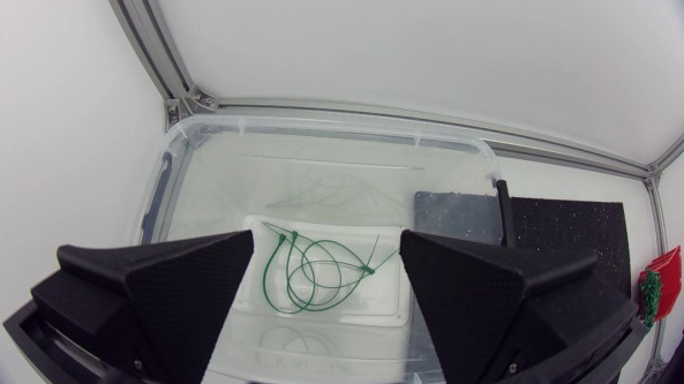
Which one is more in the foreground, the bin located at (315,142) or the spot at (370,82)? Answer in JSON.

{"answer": "bin located at (315,142)"}

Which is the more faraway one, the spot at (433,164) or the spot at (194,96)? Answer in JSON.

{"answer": "spot at (194,96)"}

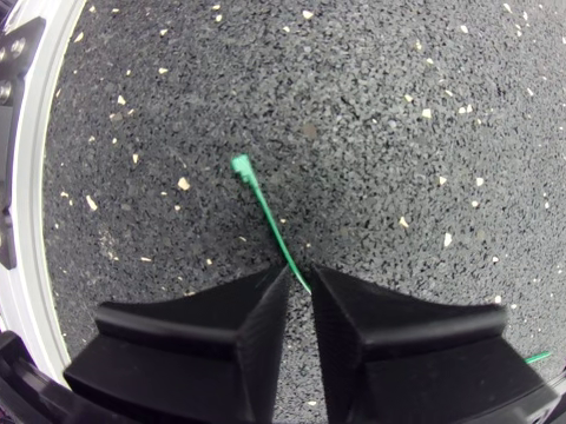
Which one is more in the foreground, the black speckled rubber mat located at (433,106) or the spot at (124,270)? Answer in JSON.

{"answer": "black speckled rubber mat located at (433,106)"}

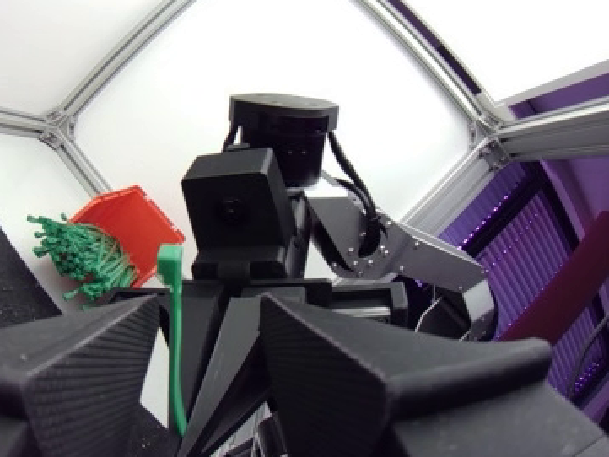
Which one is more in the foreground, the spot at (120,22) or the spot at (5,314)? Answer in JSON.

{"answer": "spot at (5,314)"}

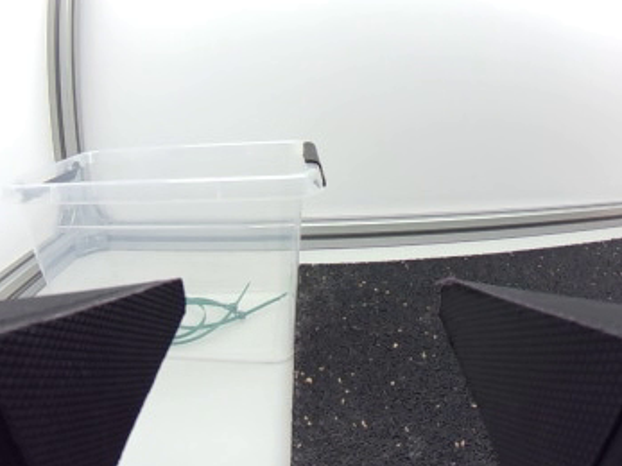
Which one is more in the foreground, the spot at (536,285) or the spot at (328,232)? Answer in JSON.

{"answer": "spot at (536,285)"}

